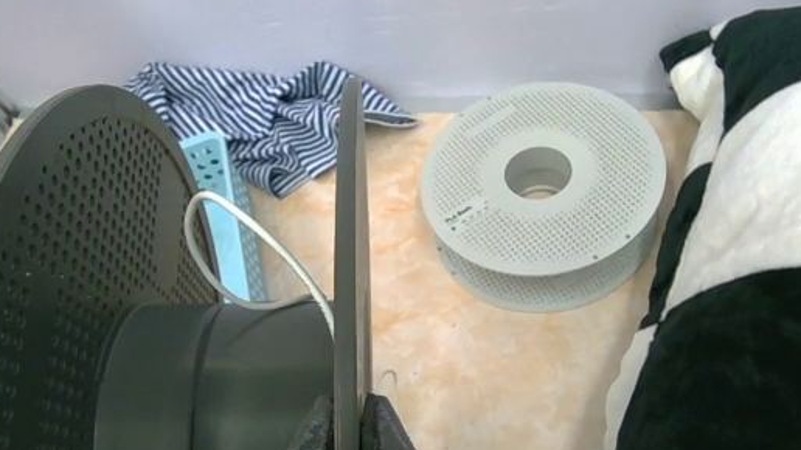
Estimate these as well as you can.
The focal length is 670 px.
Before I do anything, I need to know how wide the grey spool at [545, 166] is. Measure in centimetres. 19.1 cm
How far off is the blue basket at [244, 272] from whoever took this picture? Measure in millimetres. 578 mm
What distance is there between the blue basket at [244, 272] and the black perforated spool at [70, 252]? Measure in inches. 17.3 in
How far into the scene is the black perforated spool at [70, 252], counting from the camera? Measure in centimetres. 14.1 cm
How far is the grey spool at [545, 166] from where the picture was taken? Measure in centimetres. 57.6 cm
